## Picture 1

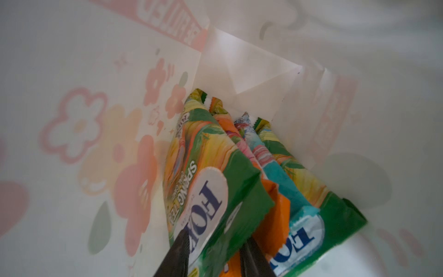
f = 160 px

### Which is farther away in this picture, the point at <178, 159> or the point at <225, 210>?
The point at <178, 159>.

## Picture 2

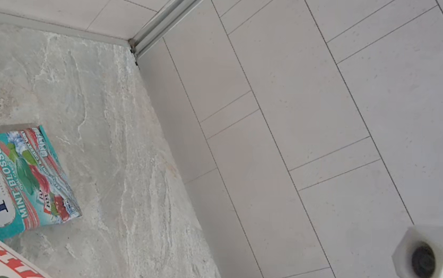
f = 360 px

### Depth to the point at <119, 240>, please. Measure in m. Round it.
0.52 metres.

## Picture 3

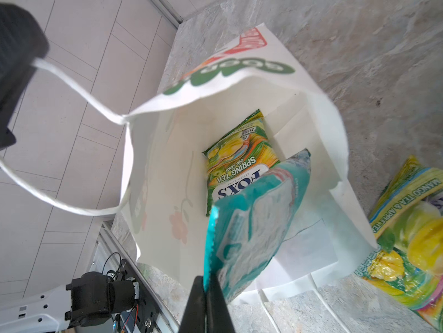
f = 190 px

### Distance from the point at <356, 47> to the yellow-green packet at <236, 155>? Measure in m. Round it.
0.22 metres.

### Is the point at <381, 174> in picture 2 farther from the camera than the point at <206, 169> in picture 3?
Yes.

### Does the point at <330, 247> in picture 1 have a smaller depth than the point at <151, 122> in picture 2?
Yes.

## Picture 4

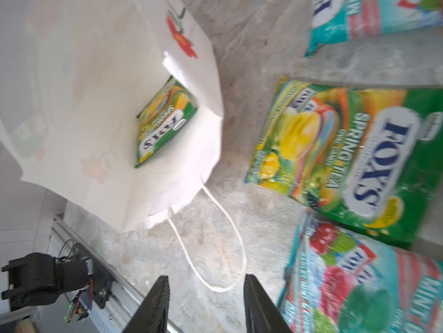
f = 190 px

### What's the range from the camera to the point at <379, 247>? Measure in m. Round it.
0.17 metres.

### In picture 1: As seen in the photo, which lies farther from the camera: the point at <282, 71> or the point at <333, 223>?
The point at <282, 71>.

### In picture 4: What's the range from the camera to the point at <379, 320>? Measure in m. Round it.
0.16 metres.

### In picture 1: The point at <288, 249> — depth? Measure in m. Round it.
0.13 metres.

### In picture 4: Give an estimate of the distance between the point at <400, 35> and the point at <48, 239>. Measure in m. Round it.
0.95 metres.

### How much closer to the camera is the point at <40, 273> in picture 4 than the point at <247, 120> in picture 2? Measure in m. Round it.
0.45 metres.

